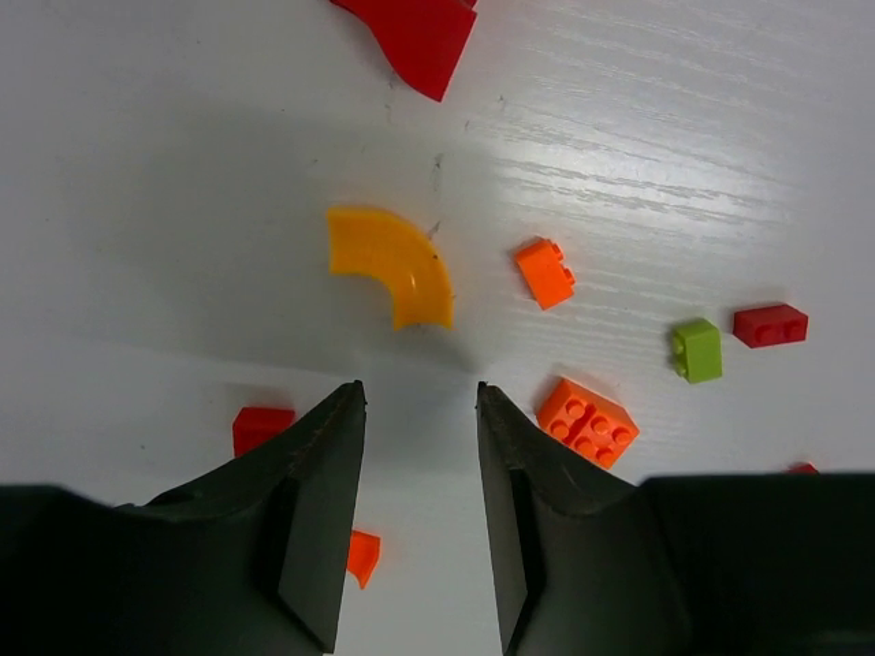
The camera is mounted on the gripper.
With the small orange plastic brick @ (579, 417) as the goal, is the required motion of the yellow-orange curved lego @ (375, 245) to the left or to the right in the image?
right

On which side of the light green lego @ (697, 354) does the gripper appear in the picture, right or left?
left

Which vertical direction in the frame gets the small orange plastic brick @ (579, 417) over to the yellow-orange curved lego @ (375, 245)?
up

